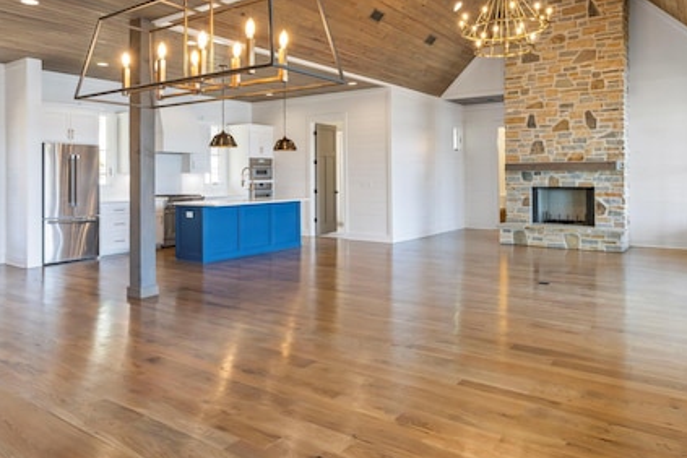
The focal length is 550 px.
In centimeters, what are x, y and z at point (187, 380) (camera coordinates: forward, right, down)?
(337, -97, 93)

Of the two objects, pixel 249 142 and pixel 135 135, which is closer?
pixel 135 135

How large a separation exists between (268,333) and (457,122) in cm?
928

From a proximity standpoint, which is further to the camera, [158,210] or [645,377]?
[158,210]

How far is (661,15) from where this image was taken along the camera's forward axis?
924 centimetres

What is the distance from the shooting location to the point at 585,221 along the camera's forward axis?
978 centimetres

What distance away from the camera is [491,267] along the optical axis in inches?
304

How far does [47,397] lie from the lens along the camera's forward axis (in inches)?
119

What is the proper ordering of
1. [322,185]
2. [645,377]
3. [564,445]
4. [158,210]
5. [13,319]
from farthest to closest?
[322,185]
[158,210]
[13,319]
[645,377]
[564,445]

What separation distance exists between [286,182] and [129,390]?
835 centimetres

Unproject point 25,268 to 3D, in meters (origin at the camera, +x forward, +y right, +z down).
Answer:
(7.05, -4.31, 0.55)

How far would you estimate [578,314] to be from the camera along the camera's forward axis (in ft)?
17.2

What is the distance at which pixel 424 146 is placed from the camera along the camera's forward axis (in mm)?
11274

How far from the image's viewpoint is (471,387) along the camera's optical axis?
3455 millimetres

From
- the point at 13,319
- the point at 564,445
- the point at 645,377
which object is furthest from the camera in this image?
the point at 13,319

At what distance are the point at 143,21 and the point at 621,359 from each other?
4.91 metres

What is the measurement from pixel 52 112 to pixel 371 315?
5.51m

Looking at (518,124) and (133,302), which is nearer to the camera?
(133,302)

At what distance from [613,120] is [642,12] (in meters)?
2.01

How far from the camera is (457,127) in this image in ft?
41.1

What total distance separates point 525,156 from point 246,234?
196 inches

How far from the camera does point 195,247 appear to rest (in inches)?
306

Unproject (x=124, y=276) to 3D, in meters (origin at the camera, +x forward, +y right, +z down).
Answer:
(6.61, -2.73, 0.59)
